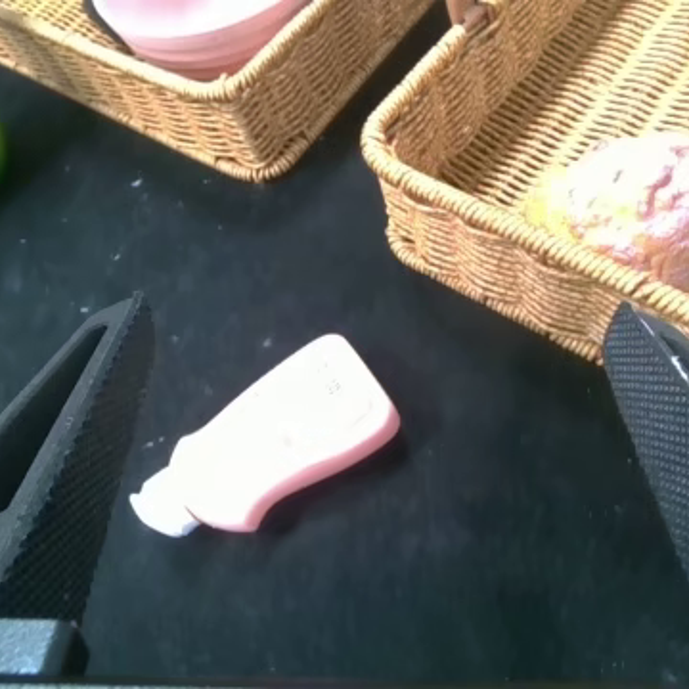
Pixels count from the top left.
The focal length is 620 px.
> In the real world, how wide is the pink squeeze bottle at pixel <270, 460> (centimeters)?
4.7 centimeters, roughly.
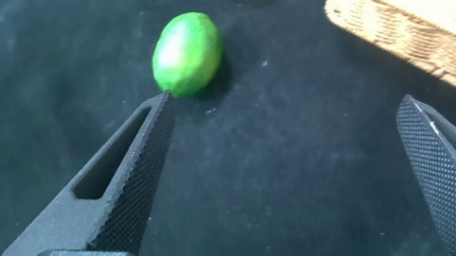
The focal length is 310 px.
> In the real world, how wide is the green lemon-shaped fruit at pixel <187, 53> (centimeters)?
6.3 centimeters, roughly.
